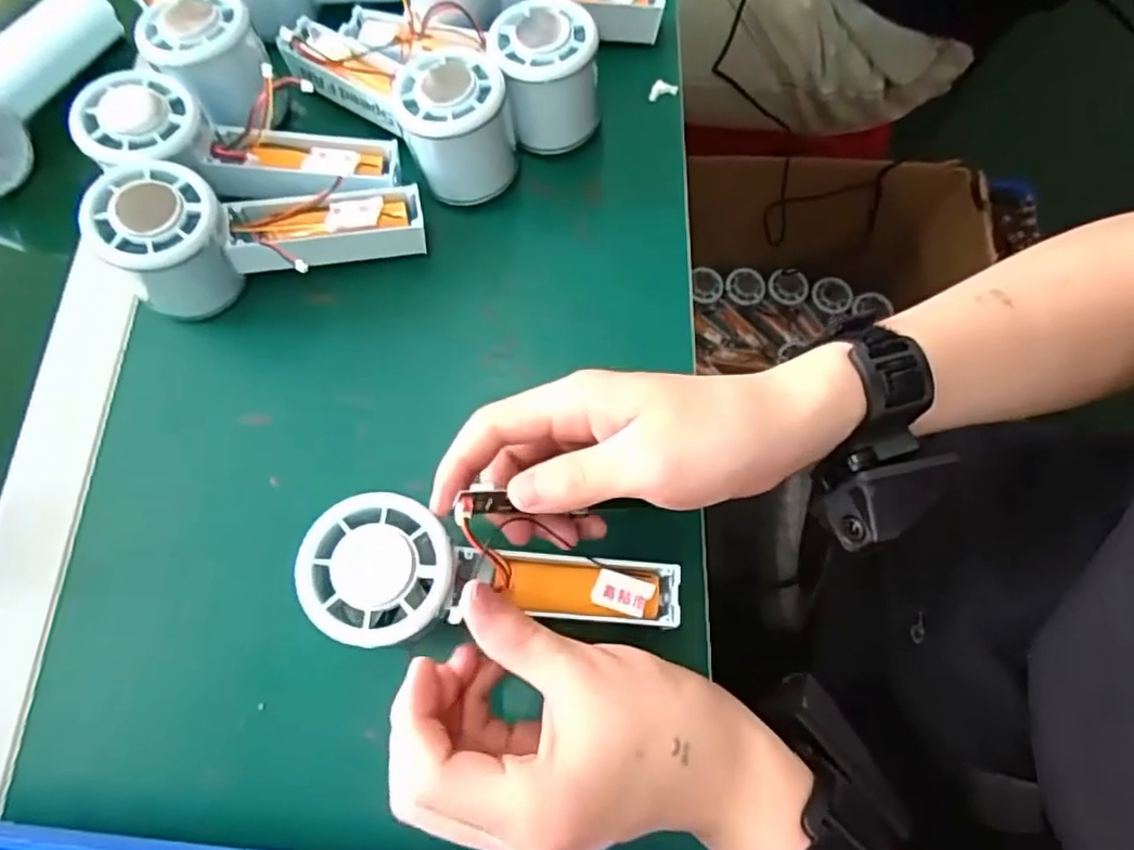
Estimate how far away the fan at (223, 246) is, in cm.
35.1
